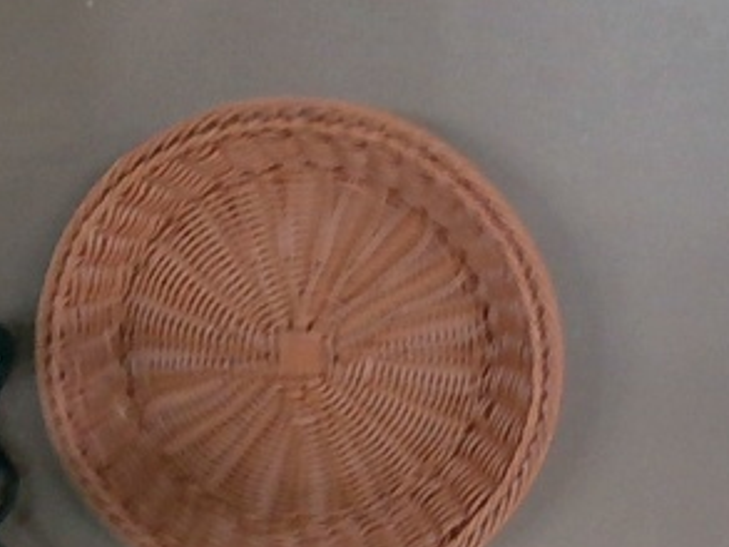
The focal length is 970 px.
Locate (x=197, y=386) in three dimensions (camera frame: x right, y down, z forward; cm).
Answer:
(-10.2, 6.9, 58.3)

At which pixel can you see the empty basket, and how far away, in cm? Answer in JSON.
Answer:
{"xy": [299, 386], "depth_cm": 58.0}

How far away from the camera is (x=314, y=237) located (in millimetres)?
564

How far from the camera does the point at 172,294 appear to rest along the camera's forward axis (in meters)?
0.574

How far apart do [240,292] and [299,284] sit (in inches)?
1.42

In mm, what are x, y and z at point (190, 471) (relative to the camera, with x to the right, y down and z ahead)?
(-109, 124, 592)

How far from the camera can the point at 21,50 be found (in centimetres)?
57.0

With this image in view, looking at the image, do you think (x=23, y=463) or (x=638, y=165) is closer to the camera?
(x=638, y=165)

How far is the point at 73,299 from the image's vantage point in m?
0.541

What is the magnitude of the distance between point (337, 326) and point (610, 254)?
167 millimetres

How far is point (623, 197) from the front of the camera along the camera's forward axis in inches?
22.29

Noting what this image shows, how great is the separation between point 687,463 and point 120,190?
37.4cm

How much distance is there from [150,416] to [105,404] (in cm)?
3.0

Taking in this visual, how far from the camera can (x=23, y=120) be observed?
0.575 meters

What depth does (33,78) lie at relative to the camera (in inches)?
22.51

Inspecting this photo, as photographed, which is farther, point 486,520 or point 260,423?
point 260,423

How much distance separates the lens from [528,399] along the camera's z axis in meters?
0.532
